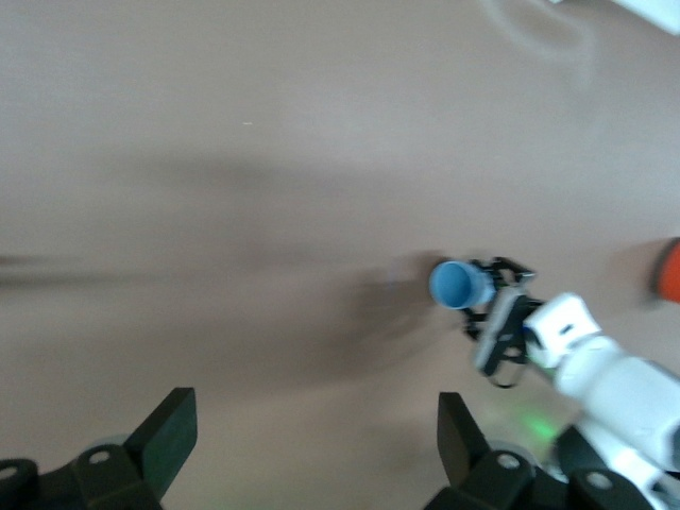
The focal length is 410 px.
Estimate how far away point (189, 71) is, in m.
0.45
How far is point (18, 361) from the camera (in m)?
0.44
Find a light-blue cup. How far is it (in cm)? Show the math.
Location: (459, 286)
Edge pixels: (429, 284), (493, 284)
Span in pixels = 493 - 429 = 64 px
Physical span ≈ 9.8 cm
Depth = focal length * physical span / span in pixels = 410 * 9.8 / 64 = 62.8 cm
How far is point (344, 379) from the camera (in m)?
0.67
